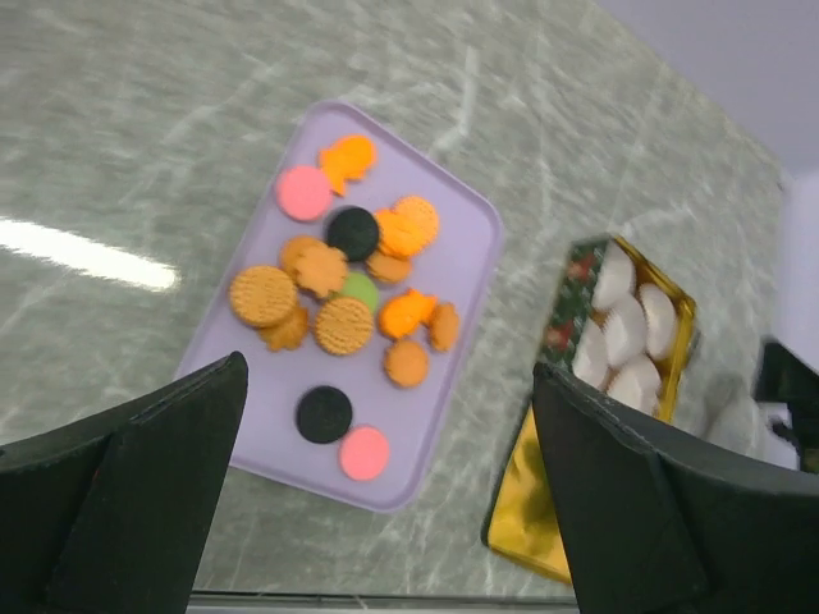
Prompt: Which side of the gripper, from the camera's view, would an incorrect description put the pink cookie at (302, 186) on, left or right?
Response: right

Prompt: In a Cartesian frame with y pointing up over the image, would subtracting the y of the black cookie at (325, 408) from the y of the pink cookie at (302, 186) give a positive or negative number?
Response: positive

